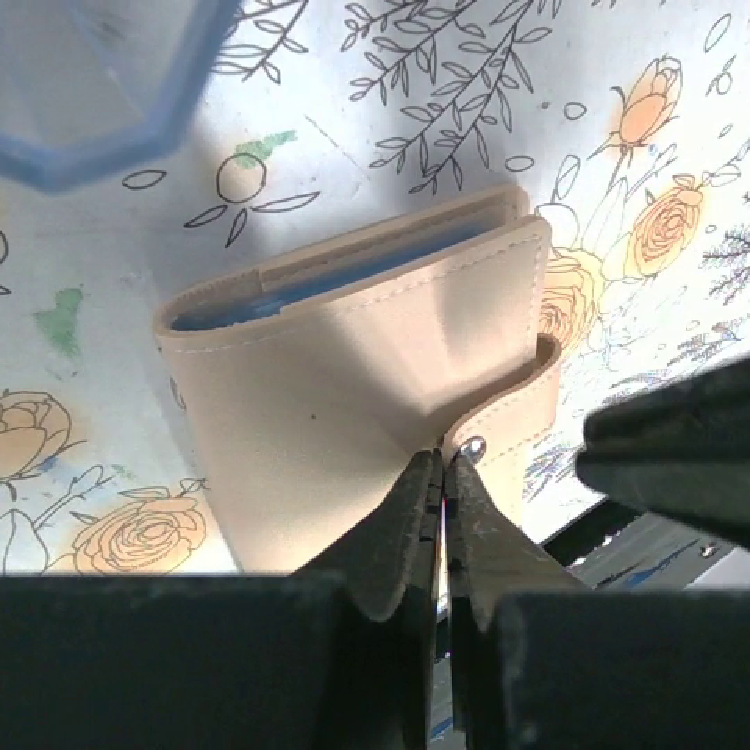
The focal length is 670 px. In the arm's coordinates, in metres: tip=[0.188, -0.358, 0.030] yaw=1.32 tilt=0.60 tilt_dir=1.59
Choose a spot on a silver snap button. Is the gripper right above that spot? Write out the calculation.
Silver snap button: at (477, 446)
Where the gripper would land: (395, 413)
Gap right in the image ≈ 0.009 m
Gap up in the image ≈ 0.000 m
Image right, in the arm's axes = (cos(yaw), sin(yaw)) = (cos(1.32), sin(1.32)) = (0.248, 0.969)
Image up, in the arm's axes = (-sin(yaw), cos(yaw)) = (-0.969, 0.248)
Move = gap right × image right + gap up × image up = 0.009 × (0.248, 0.969) + 0.000 × (-0.969, 0.248) = (0.002, 0.009) m
Goal = tip + move = (0.188, -0.358) + (0.002, 0.009) = (0.190, -0.349) m
Length of the move = √(0.002² + 0.009²) = 0.009 m
Lined up (within 0.02 m)? 0.009 < 0.02, so yes
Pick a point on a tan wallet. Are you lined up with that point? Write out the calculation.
Tan wallet: at (342, 375)
Where the gripper would land: (395, 413)
Gap right in the image ≈ -0.018 m
Gap up in the image ≈ 0.031 m
Image right, in the arm's axes = (cos(yaw), sin(yaw)) = (cos(1.32), sin(1.32)) = (0.248, 0.969)
Image up, in the arm's axes = (-sin(yaw), cos(yaw)) = (-0.969, 0.248)
Move = gap right × image right + gap up × image up = -0.018 × (0.248, 0.969) + 0.031 × (-0.969, 0.248) = (-0.035, -0.010) m
Goal = tip + move = (0.188, -0.358) + (-0.035, -0.010) = (0.153, -0.368) m
Length of the move = √((-0.035)² + (-0.010)²) = 0.036 m
Lined up (within 0.02 m)? 0.036 ≥ 0.02, so no
